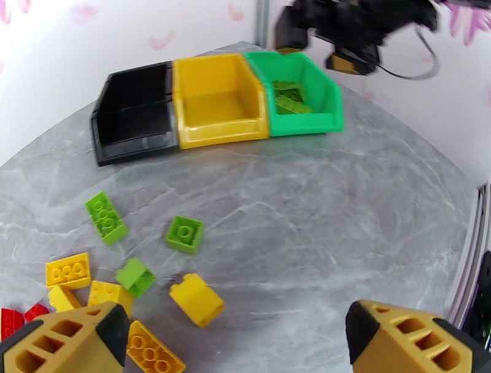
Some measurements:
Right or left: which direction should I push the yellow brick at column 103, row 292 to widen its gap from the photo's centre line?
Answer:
Left
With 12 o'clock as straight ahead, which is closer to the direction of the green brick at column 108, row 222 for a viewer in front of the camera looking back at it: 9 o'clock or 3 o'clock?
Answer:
3 o'clock
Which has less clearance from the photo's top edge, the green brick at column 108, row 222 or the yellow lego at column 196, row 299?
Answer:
The green brick
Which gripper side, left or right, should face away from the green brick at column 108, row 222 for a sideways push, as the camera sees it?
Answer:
Right
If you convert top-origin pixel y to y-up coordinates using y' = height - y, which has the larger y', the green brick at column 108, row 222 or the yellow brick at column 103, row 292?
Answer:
The green brick
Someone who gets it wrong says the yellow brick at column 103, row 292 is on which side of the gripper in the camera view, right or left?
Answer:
Right
